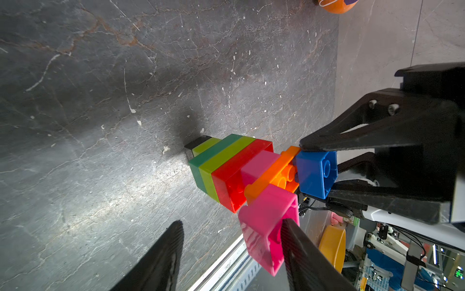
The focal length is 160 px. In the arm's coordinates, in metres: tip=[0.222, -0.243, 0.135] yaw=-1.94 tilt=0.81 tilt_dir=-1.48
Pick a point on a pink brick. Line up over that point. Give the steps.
Pink brick: pixel (264, 216)
Going straight down, the gripper lands at: (232, 231)
Offset right in the image ≈ 0.006 m
Offset up in the image ≈ 0.014 m
Image right, in the arm's axes = (cos(yaw), sin(yaw)) = (cos(-1.94), sin(-1.94)) = (-0.361, -0.933)
Image up, in the arm's axes = (-sin(yaw), cos(yaw)) = (0.933, -0.361)
Move = offset right × image right + offset up × image up = 0.006 × (-0.361, -0.933) + 0.014 × (0.933, -0.361) = (0.011, -0.011) m
Target = tip + move = (0.222, -0.243) + (0.011, -0.011) = (0.233, -0.254) m
Distance to move = √(0.011² + (-0.011)²) = 0.016 m
Lined up to begin with (within 0.02 m)? 0.016 < 0.02, so yes
